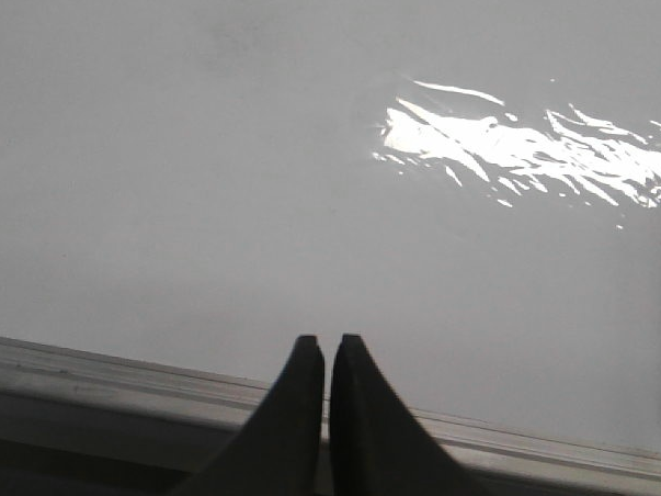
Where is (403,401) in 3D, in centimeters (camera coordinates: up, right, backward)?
(-6.4, 3.1, -23.0)

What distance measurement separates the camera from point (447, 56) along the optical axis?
0.263 m

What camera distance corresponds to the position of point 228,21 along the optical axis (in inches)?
10.19

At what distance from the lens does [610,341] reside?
0.784 feet

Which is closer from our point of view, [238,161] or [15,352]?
[15,352]

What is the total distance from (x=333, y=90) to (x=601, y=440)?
0.631ft

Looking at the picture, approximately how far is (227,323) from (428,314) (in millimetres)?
86

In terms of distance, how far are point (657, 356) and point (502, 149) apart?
112mm

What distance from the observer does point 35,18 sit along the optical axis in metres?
0.253

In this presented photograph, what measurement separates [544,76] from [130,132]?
0.200 meters

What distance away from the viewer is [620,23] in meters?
0.272

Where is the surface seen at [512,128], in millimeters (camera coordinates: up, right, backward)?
(57, 87, -257)

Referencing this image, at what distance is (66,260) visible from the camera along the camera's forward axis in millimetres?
233

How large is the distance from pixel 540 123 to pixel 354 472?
22.9 cm

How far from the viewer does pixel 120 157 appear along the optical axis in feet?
0.799

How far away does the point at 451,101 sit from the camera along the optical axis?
25.8 cm

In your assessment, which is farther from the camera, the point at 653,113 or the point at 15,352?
the point at 653,113

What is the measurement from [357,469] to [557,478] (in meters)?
0.187

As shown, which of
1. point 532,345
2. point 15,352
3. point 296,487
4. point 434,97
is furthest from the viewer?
point 434,97

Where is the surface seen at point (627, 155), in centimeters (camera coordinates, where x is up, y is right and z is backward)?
(4.4, 14.2, -25.8)

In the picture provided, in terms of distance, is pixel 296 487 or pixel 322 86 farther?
pixel 322 86

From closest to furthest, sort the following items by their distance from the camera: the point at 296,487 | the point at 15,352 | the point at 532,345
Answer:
the point at 296,487 < the point at 15,352 < the point at 532,345

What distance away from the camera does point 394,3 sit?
26.6 cm
